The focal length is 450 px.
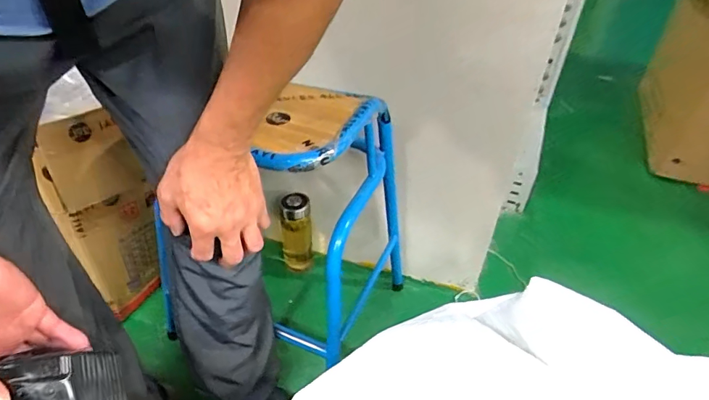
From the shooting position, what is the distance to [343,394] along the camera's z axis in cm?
48.8

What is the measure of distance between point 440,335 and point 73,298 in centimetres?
44.3

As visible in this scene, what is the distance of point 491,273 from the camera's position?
1.153 m

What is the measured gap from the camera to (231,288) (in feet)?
1.912

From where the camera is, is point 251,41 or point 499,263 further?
point 499,263

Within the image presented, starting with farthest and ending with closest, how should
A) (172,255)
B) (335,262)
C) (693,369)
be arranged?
(335,262) > (172,255) > (693,369)

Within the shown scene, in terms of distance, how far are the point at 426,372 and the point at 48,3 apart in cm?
50.7

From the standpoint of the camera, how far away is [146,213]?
0.875 meters

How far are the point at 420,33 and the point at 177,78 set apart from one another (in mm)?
794

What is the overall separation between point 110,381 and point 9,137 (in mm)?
256

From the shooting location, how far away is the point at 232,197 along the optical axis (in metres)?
0.445

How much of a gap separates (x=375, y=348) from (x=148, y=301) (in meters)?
0.672

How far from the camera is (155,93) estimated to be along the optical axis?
435 mm

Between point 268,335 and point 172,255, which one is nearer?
point 172,255

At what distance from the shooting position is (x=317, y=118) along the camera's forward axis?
2.135 feet

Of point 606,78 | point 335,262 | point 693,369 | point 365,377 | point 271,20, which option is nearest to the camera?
point 271,20

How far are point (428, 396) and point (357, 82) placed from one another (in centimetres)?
93.1

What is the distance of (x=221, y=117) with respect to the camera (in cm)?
39.5

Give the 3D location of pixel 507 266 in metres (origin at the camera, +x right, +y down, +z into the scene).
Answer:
(0.355, 0.162, 1.111)

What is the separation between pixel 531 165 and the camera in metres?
1.218

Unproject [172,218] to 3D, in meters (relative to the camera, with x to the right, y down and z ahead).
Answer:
(-0.192, 0.019, 0.454)

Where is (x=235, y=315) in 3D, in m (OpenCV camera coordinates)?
(-0.170, 0.165, 0.617)

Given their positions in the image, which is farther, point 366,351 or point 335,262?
point 335,262
